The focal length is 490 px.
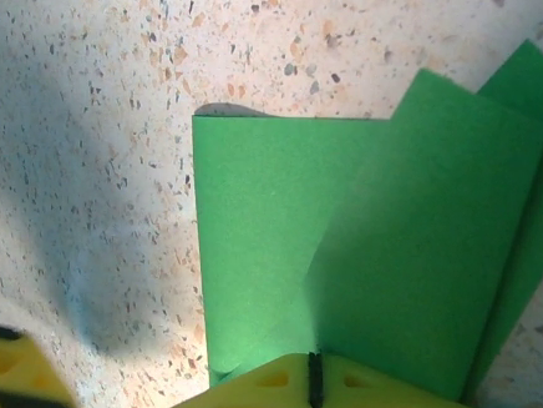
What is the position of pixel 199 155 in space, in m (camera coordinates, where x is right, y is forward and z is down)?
(-0.015, 0.108, -0.011)

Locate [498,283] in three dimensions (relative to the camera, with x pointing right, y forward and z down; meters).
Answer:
(0.031, 0.064, 0.011)

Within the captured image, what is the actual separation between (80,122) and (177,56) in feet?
0.189

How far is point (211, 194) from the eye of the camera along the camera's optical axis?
0.353 ft

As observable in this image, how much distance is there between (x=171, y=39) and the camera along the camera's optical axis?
0.360 feet

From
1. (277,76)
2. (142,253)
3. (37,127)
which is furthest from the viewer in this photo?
(37,127)

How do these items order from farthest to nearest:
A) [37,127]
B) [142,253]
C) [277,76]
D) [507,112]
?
[37,127], [142,253], [277,76], [507,112]

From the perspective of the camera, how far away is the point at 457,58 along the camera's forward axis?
0.063 m

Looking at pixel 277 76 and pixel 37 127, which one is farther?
pixel 37 127

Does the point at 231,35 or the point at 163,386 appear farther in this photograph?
the point at 163,386

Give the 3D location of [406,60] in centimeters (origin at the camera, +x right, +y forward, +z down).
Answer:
(2.0, 6.9, -2.1)

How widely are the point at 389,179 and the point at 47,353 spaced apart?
20.4 centimetres

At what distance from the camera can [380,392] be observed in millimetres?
73

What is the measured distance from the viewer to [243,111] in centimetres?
9.7

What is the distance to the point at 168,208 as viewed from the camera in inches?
4.92

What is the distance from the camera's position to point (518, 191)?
5.9 cm

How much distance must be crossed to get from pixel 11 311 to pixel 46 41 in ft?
0.500

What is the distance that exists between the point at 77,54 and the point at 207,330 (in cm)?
8.8

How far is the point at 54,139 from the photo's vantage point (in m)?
0.170

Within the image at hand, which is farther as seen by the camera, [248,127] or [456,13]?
[248,127]

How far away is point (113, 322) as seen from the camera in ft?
0.538

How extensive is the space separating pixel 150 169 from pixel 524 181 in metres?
0.094

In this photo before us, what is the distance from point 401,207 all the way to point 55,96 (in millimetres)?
131
